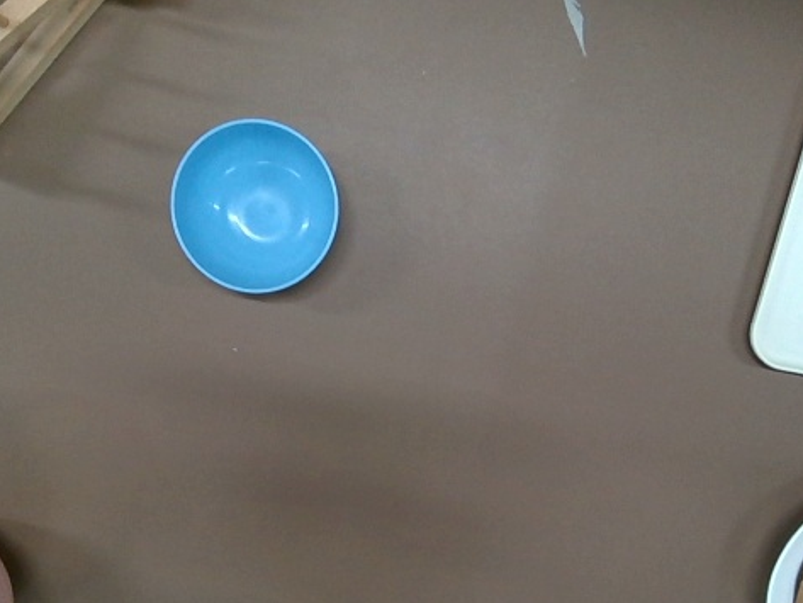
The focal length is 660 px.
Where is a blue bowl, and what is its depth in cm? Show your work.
Location: (255, 208)
Opposite edges: (255, 119), (255, 293)
Apparent size = 293 − 119 = 174 px
True size ≈ 13.6 cm
Depth = focal length × true size / apparent size = 660 × 13.6 / 174 = 51.6 cm
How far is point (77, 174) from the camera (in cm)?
56.9
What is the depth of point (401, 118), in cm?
55.0
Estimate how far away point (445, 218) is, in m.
0.564
